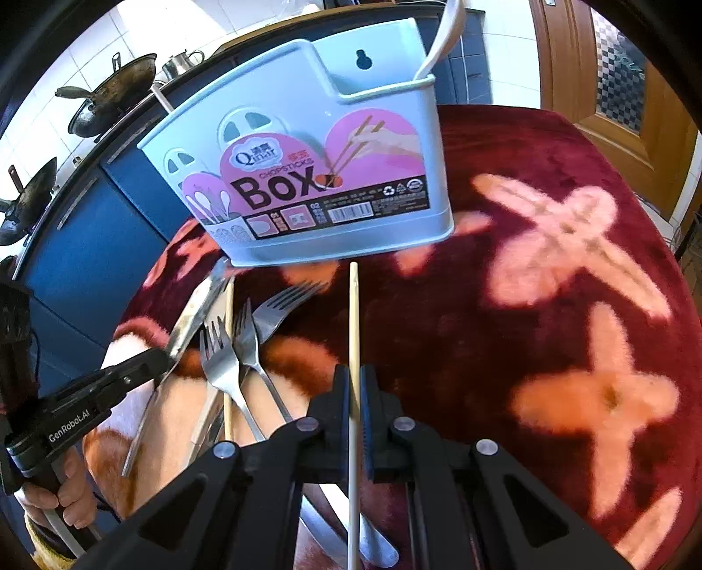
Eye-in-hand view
the spot at <275, 466> observed depth (cm): 6.0
the spot at <352, 137> range from camera (cm): 11.4
the spot at <138, 372> depth estimate (cm): 13.5
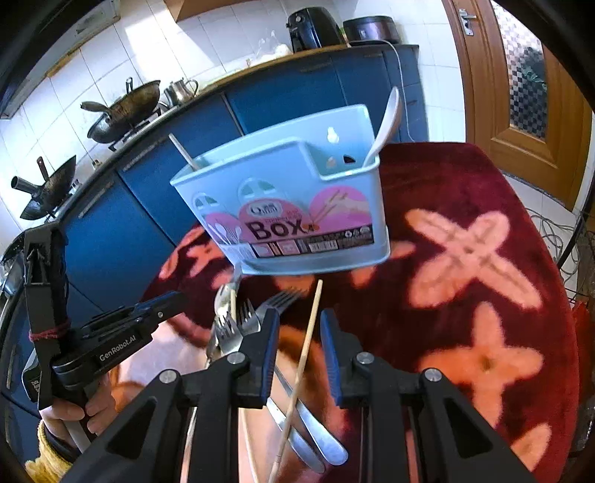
the spot at <382, 216> observed depth (cm): 18.7
the spot at <477, 154> range from camera (cm): 28.3
the spot at <257, 166> depth estimate (cm): 15.9
